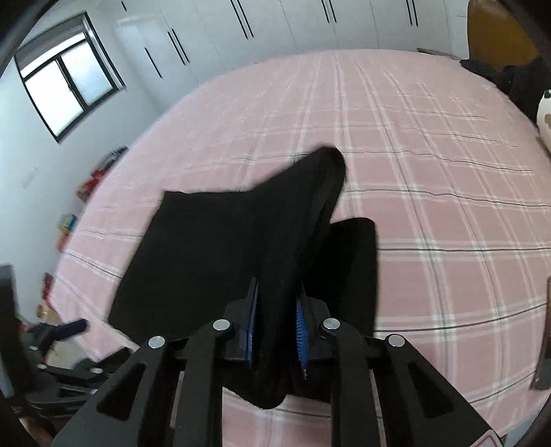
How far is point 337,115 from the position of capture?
0.352 m

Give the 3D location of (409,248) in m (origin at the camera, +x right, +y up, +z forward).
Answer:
(0.140, -0.018, 0.196)

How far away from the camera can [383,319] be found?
0.542 feet

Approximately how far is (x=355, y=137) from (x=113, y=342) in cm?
49.7

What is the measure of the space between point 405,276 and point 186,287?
0.223 m

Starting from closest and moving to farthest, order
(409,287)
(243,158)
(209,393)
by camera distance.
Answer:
(209,393) < (409,287) < (243,158)

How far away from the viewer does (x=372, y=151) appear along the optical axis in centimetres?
27.8

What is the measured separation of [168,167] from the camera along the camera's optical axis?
419 millimetres

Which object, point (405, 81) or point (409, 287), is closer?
point (409, 287)

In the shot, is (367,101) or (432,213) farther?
(367,101)

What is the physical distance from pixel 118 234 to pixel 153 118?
8.801 feet

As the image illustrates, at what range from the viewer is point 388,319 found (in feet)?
0.539

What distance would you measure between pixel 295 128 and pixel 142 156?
1.571 ft

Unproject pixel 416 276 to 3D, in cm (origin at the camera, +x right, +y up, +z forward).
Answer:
(13.9, -4.5, 17.8)

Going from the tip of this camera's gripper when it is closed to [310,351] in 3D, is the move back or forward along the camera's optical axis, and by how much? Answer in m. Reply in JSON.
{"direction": "back", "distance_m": 0.062}

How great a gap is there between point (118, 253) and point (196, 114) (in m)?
0.487

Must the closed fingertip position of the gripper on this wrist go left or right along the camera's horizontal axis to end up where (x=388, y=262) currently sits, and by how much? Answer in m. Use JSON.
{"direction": "right", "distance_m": 0.112}

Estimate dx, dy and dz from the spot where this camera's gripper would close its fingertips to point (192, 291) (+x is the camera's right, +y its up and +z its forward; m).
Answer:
(-0.087, -0.023, 0.067)

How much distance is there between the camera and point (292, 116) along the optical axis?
0.383 metres

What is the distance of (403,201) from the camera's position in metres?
0.226

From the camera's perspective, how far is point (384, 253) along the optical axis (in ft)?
0.656

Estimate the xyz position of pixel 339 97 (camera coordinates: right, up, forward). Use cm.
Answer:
(13.7, 30.4, 39.7)

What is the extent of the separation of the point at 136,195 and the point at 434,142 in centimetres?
61.2

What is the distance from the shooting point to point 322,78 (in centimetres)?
49.3

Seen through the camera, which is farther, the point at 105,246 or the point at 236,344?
the point at 105,246

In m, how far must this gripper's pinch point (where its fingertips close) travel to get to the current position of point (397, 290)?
0.125

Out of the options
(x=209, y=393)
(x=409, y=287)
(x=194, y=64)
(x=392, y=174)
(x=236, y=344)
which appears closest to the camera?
(x=209, y=393)
